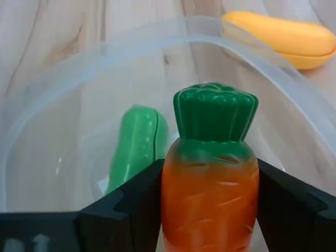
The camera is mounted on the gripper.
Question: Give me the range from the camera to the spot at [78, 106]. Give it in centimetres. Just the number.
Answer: 19.1

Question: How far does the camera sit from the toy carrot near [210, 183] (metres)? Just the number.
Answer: 0.078

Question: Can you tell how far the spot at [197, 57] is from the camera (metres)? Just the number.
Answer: 0.200

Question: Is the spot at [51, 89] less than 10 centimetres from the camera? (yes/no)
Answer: no

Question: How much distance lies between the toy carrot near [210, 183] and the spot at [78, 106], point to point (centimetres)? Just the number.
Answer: 14.7

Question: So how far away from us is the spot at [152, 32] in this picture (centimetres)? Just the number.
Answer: 22.0

